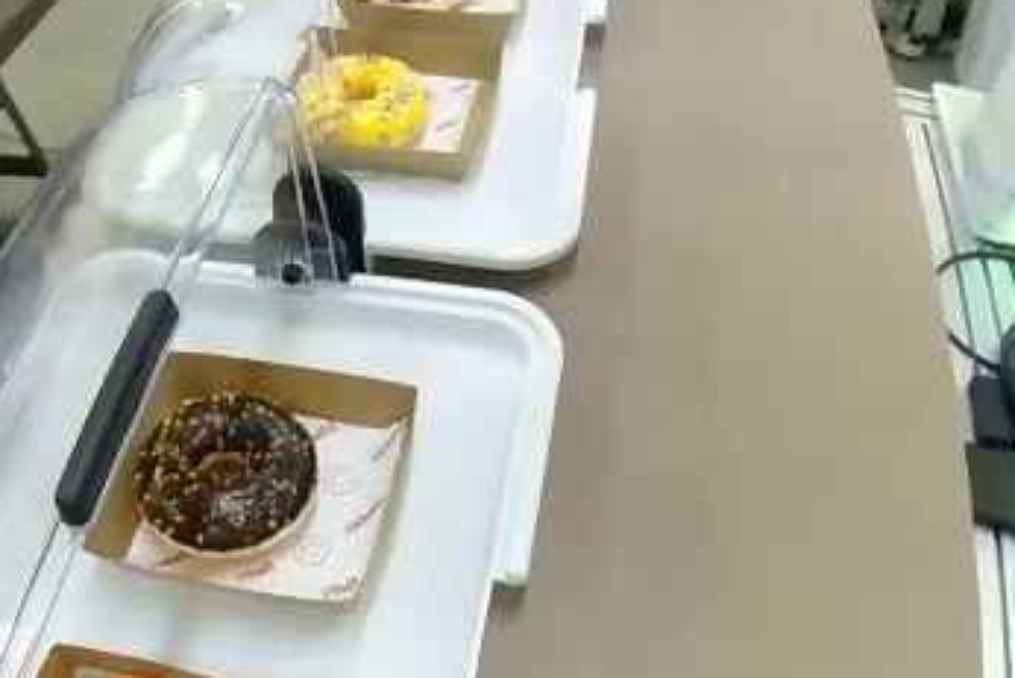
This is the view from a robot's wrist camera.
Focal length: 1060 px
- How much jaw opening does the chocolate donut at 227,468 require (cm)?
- I'd estimate 9.1 centimetres.
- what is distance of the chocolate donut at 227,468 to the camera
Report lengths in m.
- Approximately 0.533 metres.
